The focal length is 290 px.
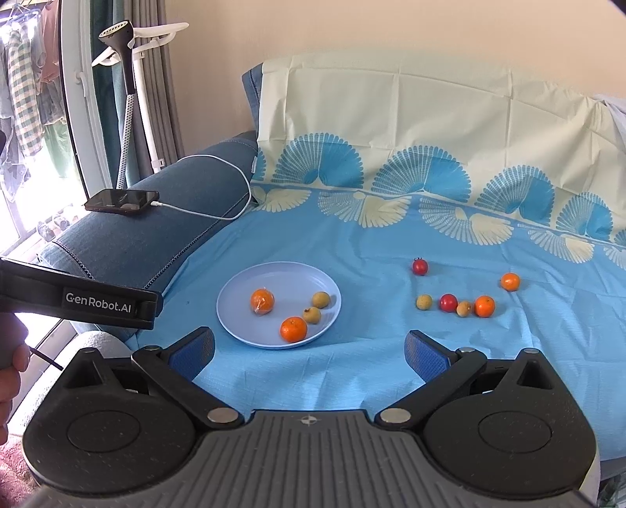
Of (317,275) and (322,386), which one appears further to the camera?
(317,275)

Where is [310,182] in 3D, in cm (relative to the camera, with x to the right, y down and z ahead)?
(0.0, -22.8, 81.9)

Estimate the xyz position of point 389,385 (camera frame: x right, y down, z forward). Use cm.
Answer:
(10.0, 15.6, 33.6)

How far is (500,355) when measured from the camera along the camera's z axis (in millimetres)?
350

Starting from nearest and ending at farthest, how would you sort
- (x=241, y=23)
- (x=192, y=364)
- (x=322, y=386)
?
(x=192, y=364)
(x=322, y=386)
(x=241, y=23)

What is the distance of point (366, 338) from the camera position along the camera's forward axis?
410 millimetres

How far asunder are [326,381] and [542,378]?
31.7 centimetres

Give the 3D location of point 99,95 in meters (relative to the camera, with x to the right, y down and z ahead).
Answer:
(-0.774, -0.615, 0.735)

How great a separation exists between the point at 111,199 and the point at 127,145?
42.1 cm

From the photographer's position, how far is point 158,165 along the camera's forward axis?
2.910 feet

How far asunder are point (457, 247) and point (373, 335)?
0.32 meters

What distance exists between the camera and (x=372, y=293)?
49.4cm

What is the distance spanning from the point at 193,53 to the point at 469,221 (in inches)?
44.48

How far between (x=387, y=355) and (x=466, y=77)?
0.71 m

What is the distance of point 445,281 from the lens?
50.4cm

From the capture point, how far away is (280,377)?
35.6 centimetres

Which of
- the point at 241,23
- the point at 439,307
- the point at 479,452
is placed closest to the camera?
the point at 479,452

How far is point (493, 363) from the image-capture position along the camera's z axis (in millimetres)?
79

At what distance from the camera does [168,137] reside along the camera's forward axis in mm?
1011

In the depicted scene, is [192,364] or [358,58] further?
[358,58]

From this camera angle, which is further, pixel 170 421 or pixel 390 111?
pixel 390 111

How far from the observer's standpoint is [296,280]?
51.5 centimetres

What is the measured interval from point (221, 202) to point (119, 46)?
2.074 ft
